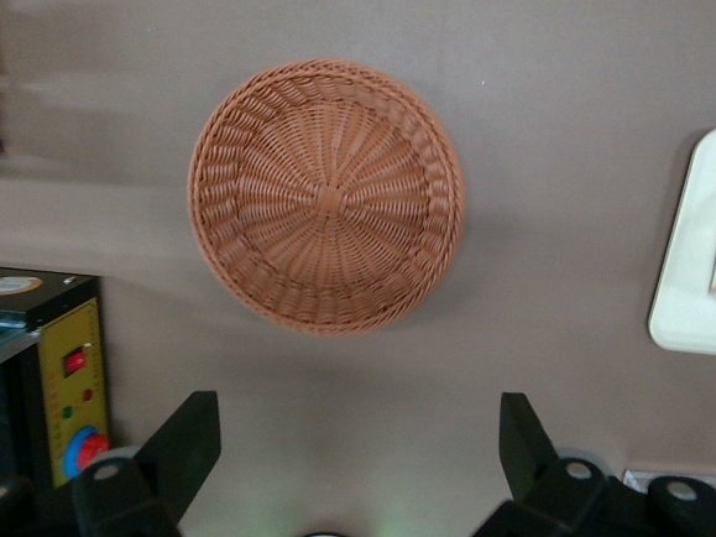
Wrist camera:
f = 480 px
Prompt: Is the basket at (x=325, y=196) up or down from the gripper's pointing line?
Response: up

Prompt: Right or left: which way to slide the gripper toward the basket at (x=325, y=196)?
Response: left

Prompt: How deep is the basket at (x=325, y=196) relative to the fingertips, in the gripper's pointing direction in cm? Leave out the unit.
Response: 39.0

